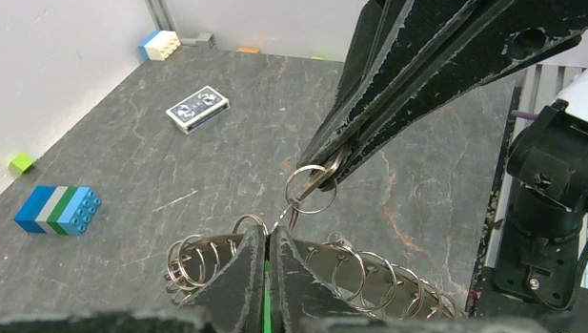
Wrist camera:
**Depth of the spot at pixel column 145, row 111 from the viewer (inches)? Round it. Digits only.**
29

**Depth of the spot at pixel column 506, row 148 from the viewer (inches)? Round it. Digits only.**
22

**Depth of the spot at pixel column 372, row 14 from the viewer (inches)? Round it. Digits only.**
7

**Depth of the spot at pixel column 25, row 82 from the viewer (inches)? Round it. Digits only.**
27

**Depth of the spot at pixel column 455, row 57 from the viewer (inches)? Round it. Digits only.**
5

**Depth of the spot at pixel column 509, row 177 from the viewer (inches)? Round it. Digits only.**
20

